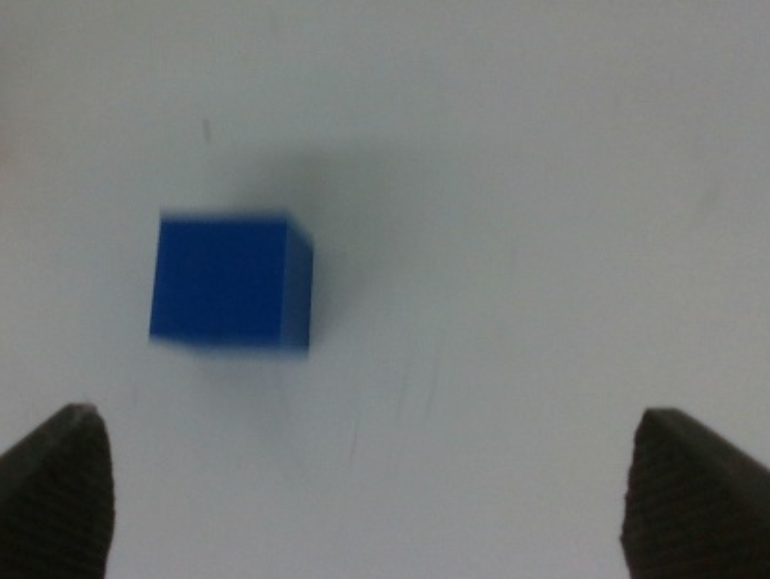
Q: Would the blue cube go between two walls 3 cm apart?
A: No
